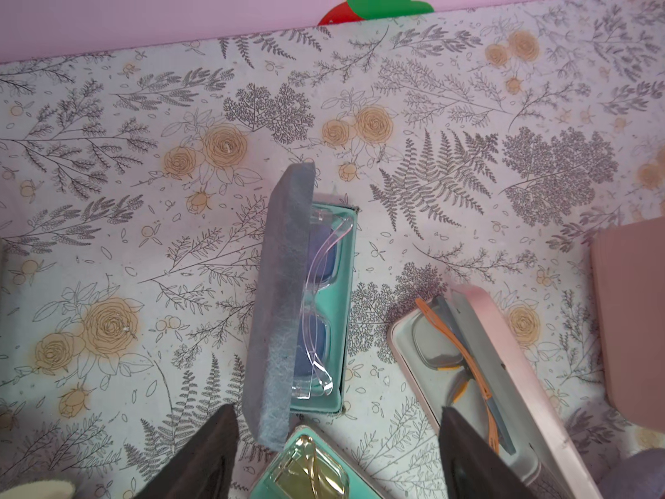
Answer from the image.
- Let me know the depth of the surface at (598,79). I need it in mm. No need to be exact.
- approx. 325 mm
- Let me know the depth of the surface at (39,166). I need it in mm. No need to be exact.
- approx. 251 mm
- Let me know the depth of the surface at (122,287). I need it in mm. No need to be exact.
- approx. 238 mm
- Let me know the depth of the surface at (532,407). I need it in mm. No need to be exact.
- approx. 171 mm
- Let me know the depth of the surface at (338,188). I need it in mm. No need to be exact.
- approx. 270 mm
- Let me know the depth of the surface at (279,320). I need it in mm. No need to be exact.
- approx. 165 mm
